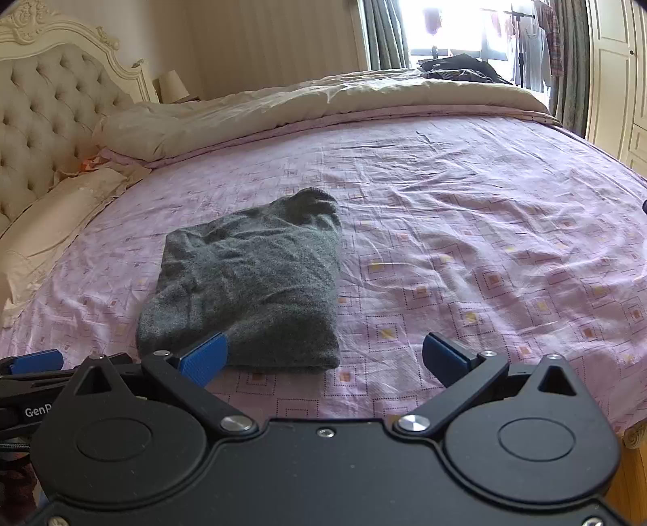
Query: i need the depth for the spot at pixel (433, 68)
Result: 109.7 cm
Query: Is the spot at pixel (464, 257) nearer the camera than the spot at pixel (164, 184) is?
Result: yes
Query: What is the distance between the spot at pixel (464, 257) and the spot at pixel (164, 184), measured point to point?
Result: 73.9 cm
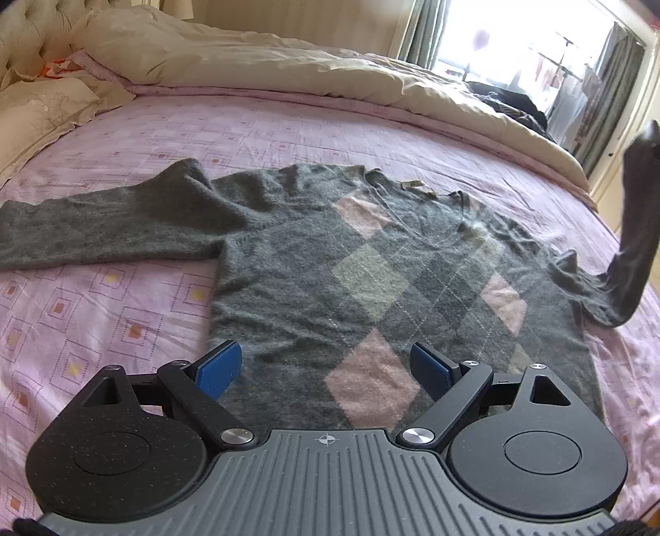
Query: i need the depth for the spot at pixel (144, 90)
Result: 53.1 cm
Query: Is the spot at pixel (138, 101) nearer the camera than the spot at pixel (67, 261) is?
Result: no
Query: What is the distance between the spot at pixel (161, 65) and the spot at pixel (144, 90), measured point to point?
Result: 7.1 cm
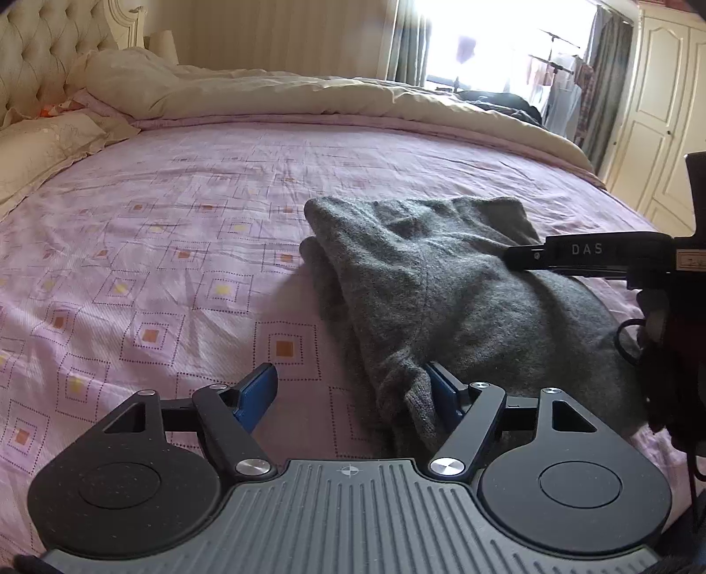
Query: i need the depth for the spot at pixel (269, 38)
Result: 168.6 cm
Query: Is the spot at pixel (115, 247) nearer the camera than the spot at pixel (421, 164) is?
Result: yes
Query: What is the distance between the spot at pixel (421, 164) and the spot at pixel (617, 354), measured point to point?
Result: 43.0 cm
